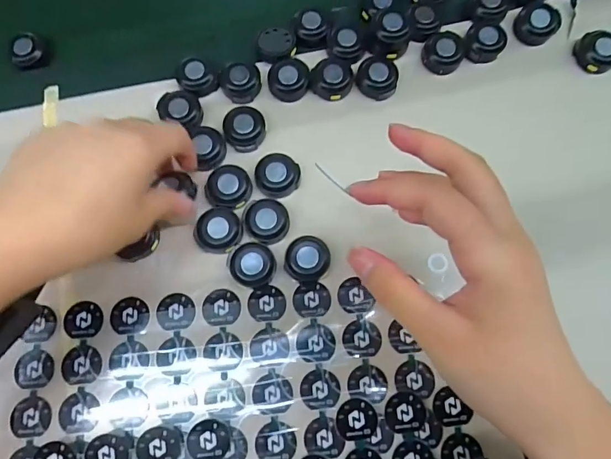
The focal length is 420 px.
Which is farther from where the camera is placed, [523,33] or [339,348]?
[523,33]

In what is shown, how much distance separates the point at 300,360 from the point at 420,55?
0.776ft

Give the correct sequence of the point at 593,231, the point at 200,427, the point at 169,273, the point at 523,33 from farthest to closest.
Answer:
the point at 593,231 → the point at 523,33 → the point at 169,273 → the point at 200,427

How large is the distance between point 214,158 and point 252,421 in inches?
6.71

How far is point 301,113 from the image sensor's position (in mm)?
309

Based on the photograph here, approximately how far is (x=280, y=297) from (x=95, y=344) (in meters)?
0.119

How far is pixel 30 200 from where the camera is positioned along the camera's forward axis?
0.568 ft

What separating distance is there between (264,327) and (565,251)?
0.290m

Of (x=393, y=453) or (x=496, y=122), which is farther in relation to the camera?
(x=496, y=122)

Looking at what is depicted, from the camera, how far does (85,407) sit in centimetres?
25.5

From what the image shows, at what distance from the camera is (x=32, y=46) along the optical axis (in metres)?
0.319

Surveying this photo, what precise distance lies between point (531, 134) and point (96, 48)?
35.3 cm

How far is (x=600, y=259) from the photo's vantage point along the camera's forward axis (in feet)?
1.199

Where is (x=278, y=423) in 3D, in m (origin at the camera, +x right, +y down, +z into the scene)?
(-0.016, 0.116, 0.253)

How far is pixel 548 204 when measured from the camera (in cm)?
37.0

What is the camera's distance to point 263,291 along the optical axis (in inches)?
10.78

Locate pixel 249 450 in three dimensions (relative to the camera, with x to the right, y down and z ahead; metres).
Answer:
(-0.033, 0.130, 0.249)

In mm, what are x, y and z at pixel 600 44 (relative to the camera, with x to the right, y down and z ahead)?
(216, -136, 309)

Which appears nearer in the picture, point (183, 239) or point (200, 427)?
point (200, 427)

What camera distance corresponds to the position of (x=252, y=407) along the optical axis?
0.836 ft

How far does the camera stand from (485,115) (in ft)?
1.086

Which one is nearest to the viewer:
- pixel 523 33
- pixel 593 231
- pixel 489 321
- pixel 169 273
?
pixel 489 321

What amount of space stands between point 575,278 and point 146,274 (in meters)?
0.365
